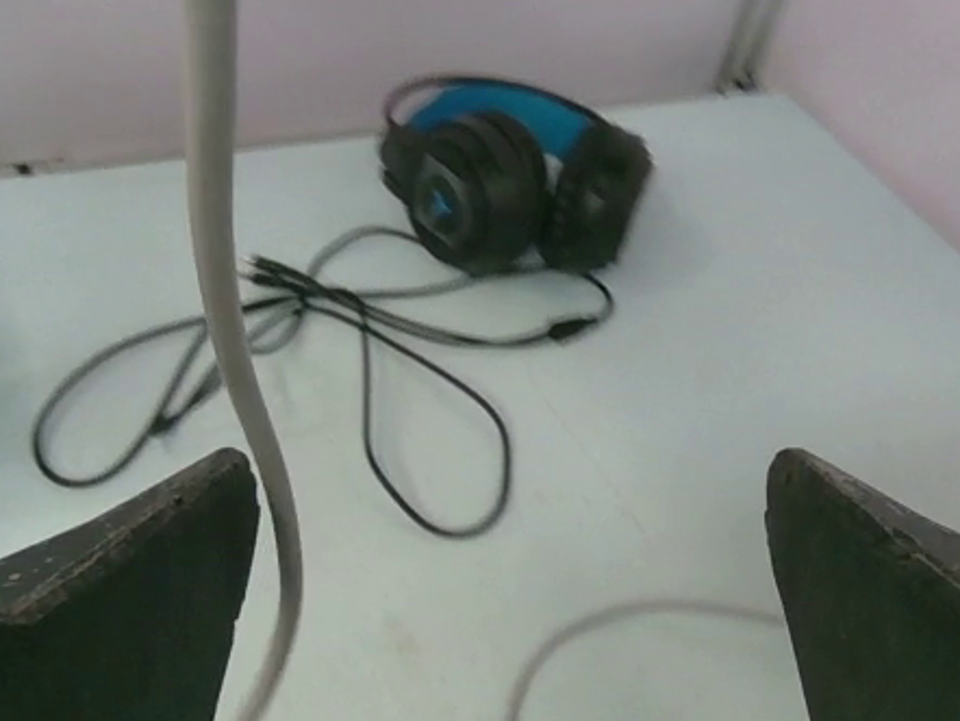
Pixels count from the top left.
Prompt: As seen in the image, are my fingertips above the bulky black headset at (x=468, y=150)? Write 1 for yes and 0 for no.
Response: 0

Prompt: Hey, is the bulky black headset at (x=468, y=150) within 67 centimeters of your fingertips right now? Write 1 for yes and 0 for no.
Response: 1

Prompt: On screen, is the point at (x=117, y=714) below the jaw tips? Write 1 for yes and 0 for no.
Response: 1

